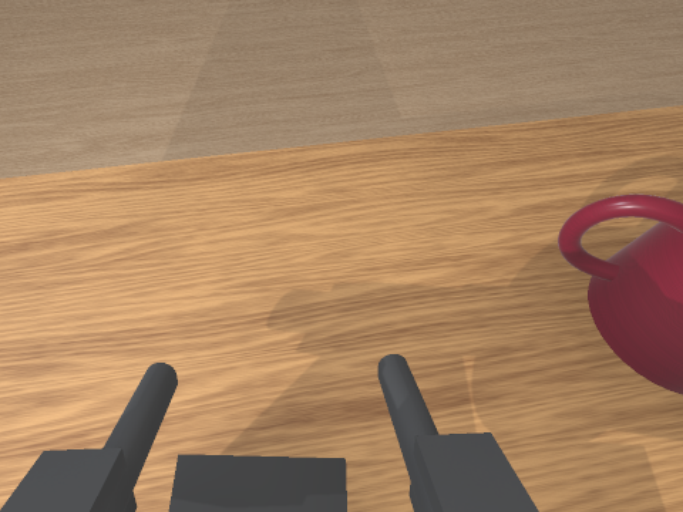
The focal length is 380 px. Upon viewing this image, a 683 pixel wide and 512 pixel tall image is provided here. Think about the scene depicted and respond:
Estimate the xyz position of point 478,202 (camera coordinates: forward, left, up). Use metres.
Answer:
(0.260, -0.088, 0.035)

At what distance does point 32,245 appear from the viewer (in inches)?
8.64

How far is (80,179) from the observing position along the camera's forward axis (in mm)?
246

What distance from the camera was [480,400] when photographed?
7.79 inches

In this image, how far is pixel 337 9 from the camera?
168.4 cm

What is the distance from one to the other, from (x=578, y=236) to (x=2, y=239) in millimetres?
326

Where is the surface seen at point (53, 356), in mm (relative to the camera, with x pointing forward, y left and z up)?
(189, 152, -53)

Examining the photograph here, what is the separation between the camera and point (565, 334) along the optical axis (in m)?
0.219

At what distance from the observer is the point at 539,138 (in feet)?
0.964

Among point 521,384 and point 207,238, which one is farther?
point 207,238

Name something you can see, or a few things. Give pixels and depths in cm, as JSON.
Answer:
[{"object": "mug", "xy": [682, 285], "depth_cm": 17.5}]

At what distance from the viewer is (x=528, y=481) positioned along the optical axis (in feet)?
0.597

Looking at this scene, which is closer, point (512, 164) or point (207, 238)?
point (207, 238)

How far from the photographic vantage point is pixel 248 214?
0.796 ft

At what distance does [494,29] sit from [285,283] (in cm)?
185.5

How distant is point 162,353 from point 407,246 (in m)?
0.152

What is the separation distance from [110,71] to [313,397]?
66.09 inches
